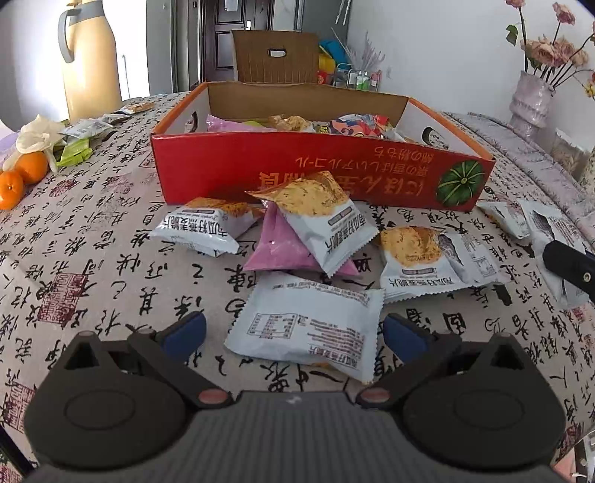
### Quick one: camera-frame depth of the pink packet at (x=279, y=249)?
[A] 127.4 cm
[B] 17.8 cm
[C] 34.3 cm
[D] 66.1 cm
[B] 17.8 cm

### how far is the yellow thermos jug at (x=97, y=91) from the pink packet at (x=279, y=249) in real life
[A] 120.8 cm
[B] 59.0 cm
[B] 59.0 cm

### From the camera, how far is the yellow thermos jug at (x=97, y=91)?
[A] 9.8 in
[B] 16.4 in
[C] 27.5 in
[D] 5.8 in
[B] 16.4 in

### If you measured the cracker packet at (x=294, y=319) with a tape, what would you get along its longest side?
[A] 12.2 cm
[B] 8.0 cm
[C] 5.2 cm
[B] 8.0 cm

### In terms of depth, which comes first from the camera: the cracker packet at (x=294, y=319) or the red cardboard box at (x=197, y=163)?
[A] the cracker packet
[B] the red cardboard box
[A] the cracker packet

